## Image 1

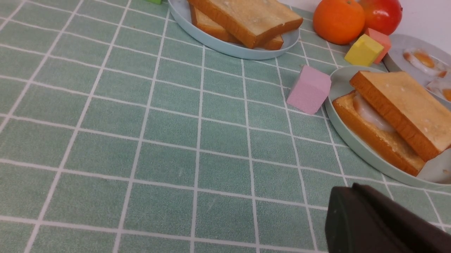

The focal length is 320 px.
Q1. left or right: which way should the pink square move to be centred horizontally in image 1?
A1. Left

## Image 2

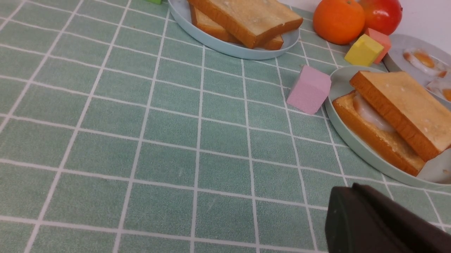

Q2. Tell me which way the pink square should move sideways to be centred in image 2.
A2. Left

